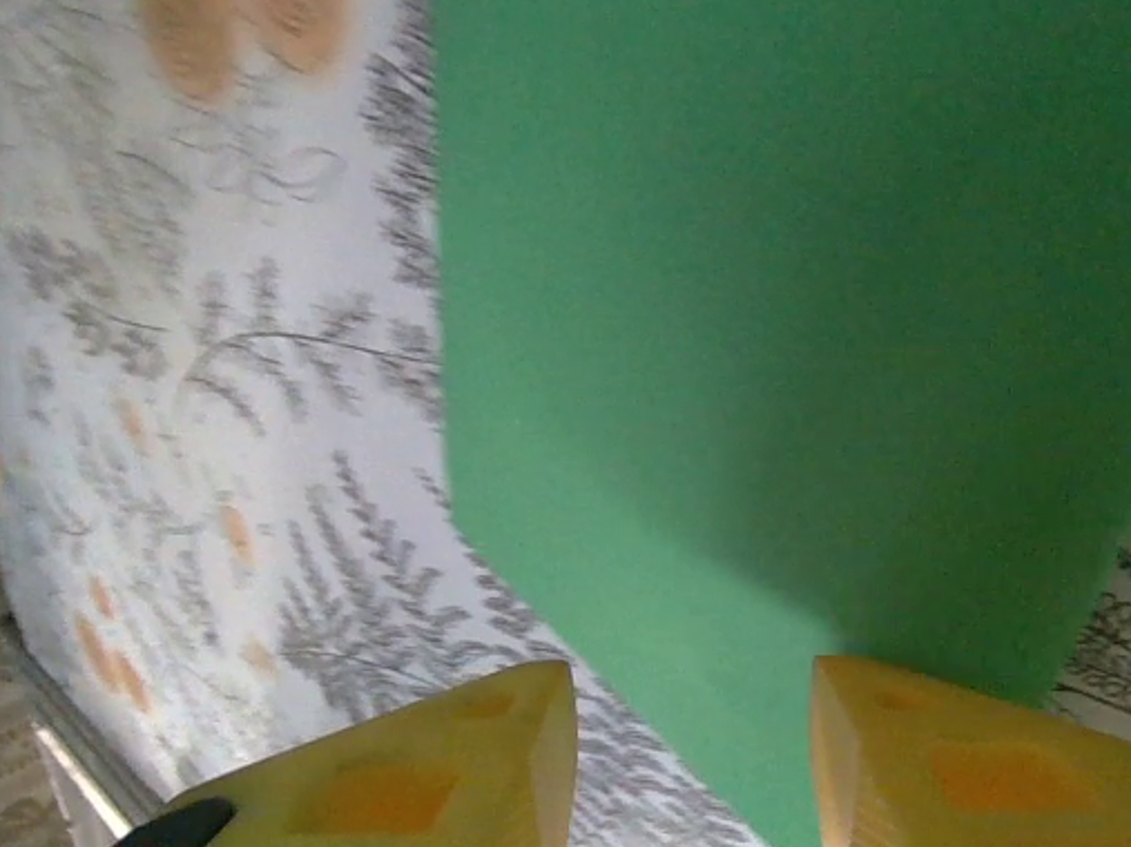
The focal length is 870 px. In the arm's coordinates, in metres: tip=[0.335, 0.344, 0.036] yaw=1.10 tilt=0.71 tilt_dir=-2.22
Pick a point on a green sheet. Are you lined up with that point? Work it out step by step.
Green sheet: pixel (877, 163)
Where the gripper would land, going straight down: (775, 631)
Offset right in the picture ≈ 0.011 m
Offset up in the picture ≈ 0.056 m
Picture right, in the arm's axes = (cos(yaw), sin(yaw)) = (cos(1.10), sin(1.10)) = (0.454, 0.891)
Picture up, in the arm's axes = (-sin(yaw), cos(yaw)) = (-0.891, 0.454)
Move = offset right × picture right + offset up × picture up = 0.011 × (0.454, 0.891) + 0.056 × (-0.891, 0.454) = (-0.045, 0.035) m
Target = tip + move = (0.335, 0.344) + (-0.045, 0.035) = (0.290, 0.379) m
Length of the move = √((-0.045)² + 0.035²) = 0.057 m
Lined up (within 0.02 m)? 0.057 ≥ 0.02, so no
